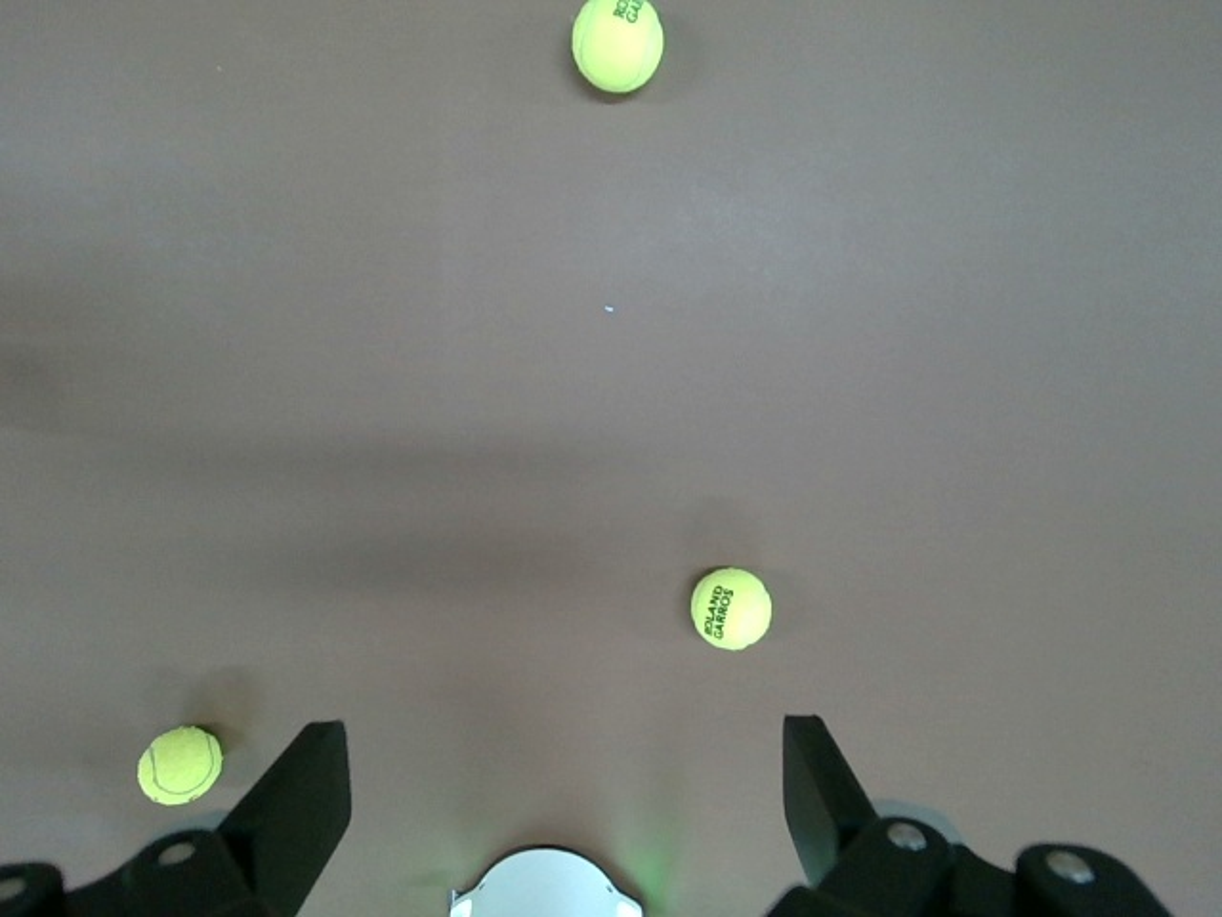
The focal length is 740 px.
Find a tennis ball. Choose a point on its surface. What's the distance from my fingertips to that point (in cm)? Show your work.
Where the fingertips would meet: pixel (566, 730), depth ≈ 16.4 cm
Tennis ball: pixel (617, 33), depth ≈ 53.0 cm
Forward = object depth - fingertip depth = 53.0 - 16.4 = 36.6 cm
Right of the fingertips ≈ 1.2 cm
Down from the fingertips ≈ -36.9 cm
Distance = sqrt(forward^2 + right^2 + down^2) = sqrt(36.6^2 + 1.2^2 + (-36.9)^2) = 52.0 cm
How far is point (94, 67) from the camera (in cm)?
58.7
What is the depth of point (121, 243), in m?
0.612
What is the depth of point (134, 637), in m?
0.679
